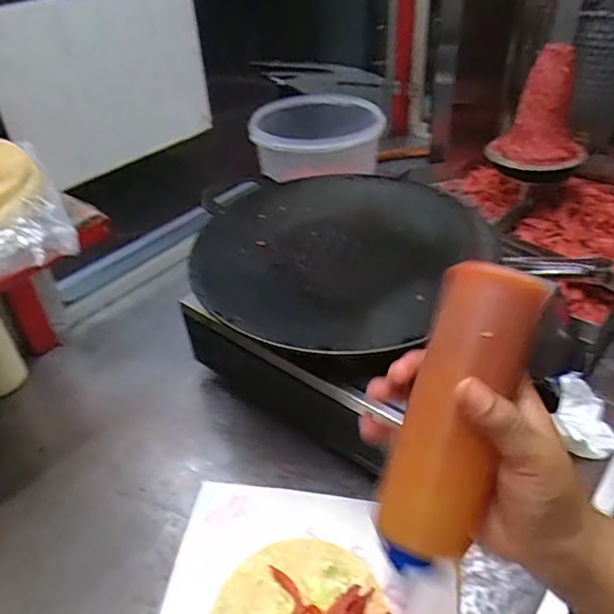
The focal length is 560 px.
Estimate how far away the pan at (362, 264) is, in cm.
63.1
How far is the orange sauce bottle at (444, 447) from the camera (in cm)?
33.1
